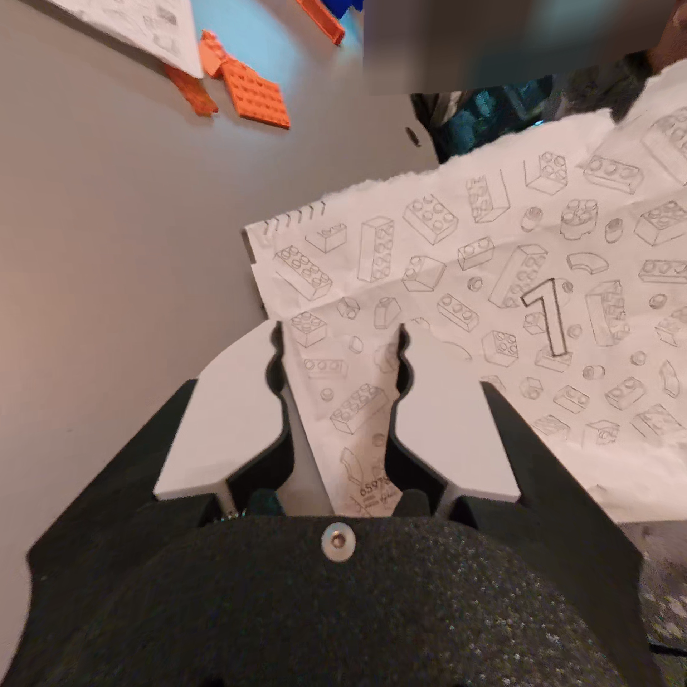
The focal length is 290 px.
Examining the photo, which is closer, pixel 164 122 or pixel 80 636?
pixel 80 636

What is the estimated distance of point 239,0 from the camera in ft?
0.874

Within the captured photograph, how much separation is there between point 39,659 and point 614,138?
0.215m

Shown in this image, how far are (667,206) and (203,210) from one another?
8.39 inches

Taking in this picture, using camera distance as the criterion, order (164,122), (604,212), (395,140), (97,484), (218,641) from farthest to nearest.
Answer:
(395,140)
(164,122)
(604,212)
(97,484)
(218,641)

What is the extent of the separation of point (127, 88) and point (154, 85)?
0.75 inches

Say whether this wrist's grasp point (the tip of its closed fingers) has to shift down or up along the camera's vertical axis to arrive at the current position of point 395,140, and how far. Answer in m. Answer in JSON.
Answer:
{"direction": "up", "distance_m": 0.267}

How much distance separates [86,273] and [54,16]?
0.147 metres

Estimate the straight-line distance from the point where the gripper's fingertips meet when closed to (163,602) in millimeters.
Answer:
115

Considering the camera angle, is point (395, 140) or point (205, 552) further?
point (395, 140)

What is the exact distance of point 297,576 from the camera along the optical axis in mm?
45

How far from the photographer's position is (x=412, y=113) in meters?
0.489

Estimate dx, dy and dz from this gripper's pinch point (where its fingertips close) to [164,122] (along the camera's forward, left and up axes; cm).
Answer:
(2.2, 10.2, 11.8)

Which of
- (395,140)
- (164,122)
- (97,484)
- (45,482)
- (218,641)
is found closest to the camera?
(218,641)

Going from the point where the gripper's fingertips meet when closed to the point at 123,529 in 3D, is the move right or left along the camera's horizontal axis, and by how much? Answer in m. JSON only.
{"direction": "left", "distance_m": 0.040}

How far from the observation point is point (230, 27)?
241 mm

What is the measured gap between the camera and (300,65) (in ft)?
0.974

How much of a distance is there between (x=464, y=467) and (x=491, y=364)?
0.081m

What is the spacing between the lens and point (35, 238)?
0.109 metres

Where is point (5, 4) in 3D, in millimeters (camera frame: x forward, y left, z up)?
(133, 156, 156)

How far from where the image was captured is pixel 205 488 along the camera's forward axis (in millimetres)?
61

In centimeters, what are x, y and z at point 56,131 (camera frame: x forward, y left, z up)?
(12.8, 12.7, 9.4)

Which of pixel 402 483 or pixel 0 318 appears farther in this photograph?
pixel 0 318

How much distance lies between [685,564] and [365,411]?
0.299 m

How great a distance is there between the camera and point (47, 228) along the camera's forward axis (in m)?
0.113

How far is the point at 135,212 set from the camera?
0.137 m

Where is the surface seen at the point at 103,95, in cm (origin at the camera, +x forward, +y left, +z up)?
(14.8, 12.3, 12.7)
